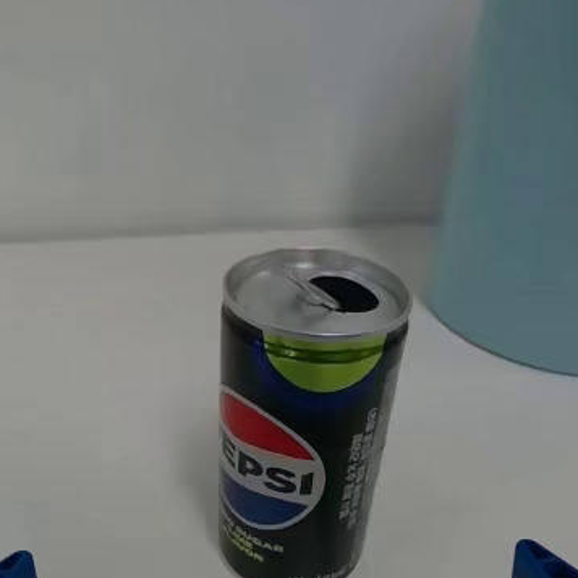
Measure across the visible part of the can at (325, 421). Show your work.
Actual span ≈ 4.9 cm
Edge pixels: (221, 419), (388, 423)
Apparent span = √((388 − 221)² + (423 − 419)²) = 167 px
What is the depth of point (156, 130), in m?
0.42
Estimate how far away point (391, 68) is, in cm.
43.2
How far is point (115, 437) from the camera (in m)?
0.28
